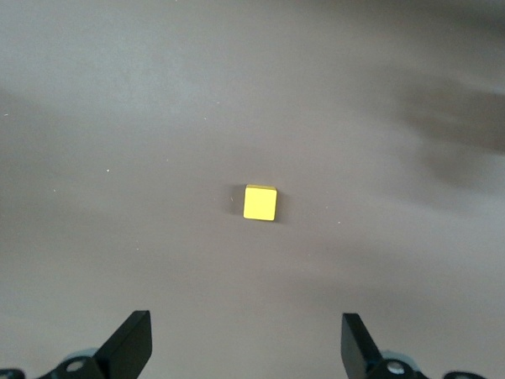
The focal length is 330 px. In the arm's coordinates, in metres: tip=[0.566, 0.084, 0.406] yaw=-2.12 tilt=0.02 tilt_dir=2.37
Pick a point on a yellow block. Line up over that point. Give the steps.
Yellow block: at (260, 197)
Where the gripper would land: (262, 210)
Error right in the picture ≈ -0.002 m
Error up in the picture ≈ 0.021 m
Picture right, in the arm's axes = (cos(yaw), sin(yaw)) = (cos(-2.12), sin(-2.12)) = (-0.522, -0.853)
Picture up, in the arm's axes = (-sin(yaw), cos(yaw)) = (0.853, -0.522)
Move = error right × picture right + error up × picture up = -0.002 × (-0.522, -0.853) + 0.021 × (0.853, -0.522) = (0.019, -0.009) m
Goal = tip + move = (0.566, 0.084) + (0.019, -0.009) = (0.585, 0.075) m
Distance to move = √(0.019² + (-0.009)²) = 0.021 m
Lined up before moving (within 0.02 m)? 0.021 ≥ 0.02, so no
